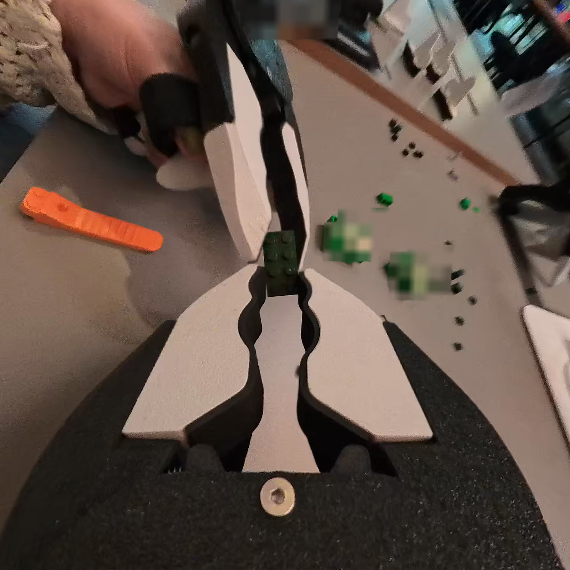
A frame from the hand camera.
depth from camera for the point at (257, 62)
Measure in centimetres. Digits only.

15.1

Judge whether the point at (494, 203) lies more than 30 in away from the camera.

nope

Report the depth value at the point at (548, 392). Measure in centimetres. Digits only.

35.2

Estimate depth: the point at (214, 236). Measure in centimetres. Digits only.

22.1

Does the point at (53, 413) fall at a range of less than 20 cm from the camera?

yep

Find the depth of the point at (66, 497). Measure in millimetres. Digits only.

51

